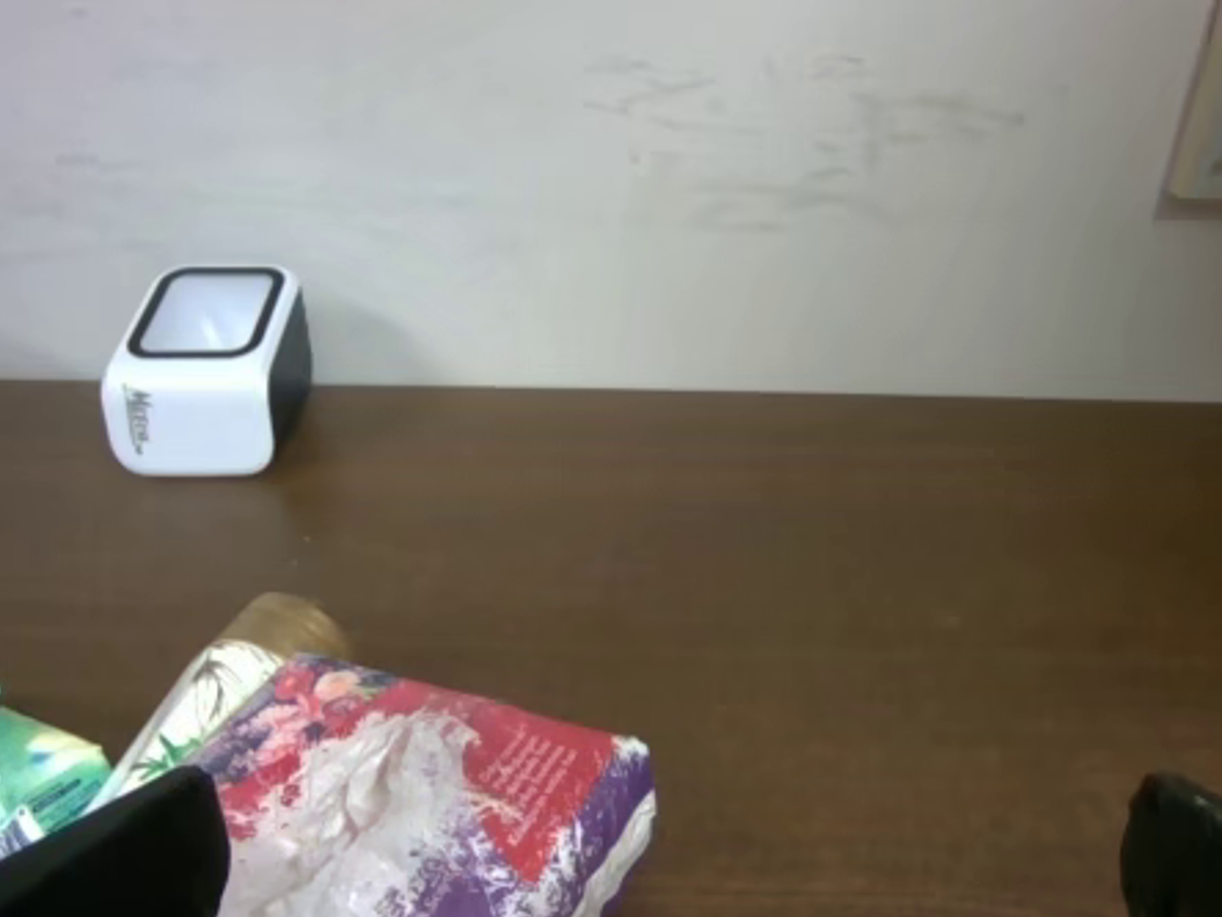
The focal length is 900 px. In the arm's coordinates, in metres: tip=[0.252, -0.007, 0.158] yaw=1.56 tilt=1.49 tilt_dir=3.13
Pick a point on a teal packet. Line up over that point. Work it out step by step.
Teal packet: at (6, 783)
Where the gripper would land: below the image
Error right in the image ≈ -0.198 m
Error up in the image ≈ 0.125 m
Image right, in the arm's axes = (cos(yaw), sin(yaw)) = (cos(1.56), sin(1.56)) = (0.011, 1.000)
Image up, in the arm's axes = (-sin(yaw), cos(yaw)) = (-1.000, 0.011)
Move = error right · image right + error up · image up = -0.198 · (0.011, 1.000) + 0.125 · (-1.000, 0.011) = (-0.127, -0.197) m
New position = tip + move = (0.252, -0.007) + (-0.127, -0.197) = (0.125, -0.204) m
Distance to move = √((-0.127)² + (-0.197)²) = 0.234 m
Lined up before the move (within 0.02 m)? 0.234 ≥ 0.02, so no
